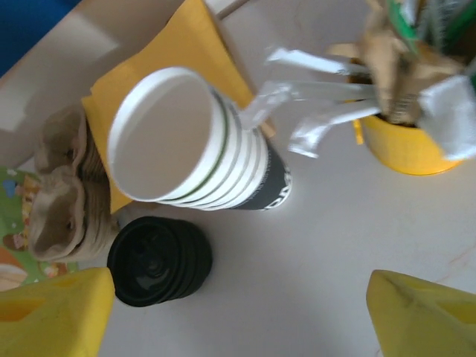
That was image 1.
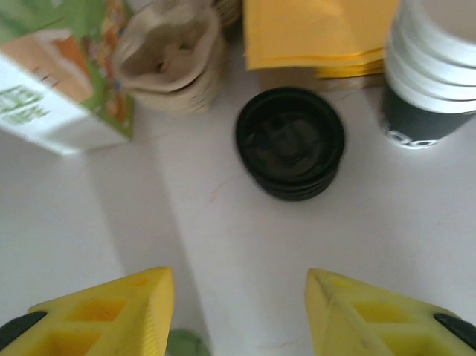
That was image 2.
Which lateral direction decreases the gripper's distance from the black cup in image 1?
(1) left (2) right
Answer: (1) left
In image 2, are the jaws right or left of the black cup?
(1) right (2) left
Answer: (2) left
